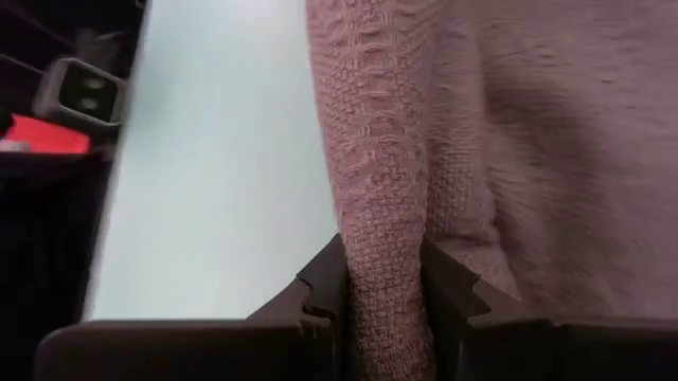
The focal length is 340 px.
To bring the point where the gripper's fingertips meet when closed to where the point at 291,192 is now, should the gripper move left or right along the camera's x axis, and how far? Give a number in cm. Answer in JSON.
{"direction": "left", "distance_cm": 3.1}

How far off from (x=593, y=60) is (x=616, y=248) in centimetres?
7.3

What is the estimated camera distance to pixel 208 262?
160 mm

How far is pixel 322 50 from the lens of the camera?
0.099 m

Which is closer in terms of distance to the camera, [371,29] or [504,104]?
[371,29]

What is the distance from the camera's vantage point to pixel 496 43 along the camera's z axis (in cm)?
14.6

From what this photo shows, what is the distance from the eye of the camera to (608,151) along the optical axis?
0.411 ft

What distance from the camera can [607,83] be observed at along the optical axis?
0.130 metres

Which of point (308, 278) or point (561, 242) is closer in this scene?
point (308, 278)

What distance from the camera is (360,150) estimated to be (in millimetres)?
91

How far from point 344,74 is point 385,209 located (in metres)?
0.039

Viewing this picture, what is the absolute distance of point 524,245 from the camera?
128 millimetres

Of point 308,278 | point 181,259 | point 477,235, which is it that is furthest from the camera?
point 181,259

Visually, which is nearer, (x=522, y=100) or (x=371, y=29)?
(x=371, y=29)

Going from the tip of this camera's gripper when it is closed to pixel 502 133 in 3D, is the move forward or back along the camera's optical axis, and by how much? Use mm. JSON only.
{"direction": "forward", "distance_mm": 33}

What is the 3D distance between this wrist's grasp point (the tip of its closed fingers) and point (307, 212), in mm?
42

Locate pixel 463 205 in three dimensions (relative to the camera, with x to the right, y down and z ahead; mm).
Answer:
(44, 5, 121)

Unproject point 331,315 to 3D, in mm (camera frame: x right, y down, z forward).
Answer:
(-2, 22, 60)

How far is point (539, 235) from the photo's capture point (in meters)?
0.128

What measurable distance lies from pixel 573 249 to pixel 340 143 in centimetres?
9.7

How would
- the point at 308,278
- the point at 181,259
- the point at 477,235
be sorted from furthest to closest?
the point at 181,259
the point at 477,235
the point at 308,278

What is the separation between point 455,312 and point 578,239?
88 mm

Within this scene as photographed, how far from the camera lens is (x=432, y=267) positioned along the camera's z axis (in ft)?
0.267

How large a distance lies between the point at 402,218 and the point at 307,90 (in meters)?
0.095

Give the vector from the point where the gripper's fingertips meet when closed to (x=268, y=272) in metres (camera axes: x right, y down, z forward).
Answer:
(-0.040, 0.015, 0.034)

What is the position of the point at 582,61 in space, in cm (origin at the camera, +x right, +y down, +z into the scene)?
(9.6, -5.2, 13.5)

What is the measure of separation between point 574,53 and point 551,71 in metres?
0.012
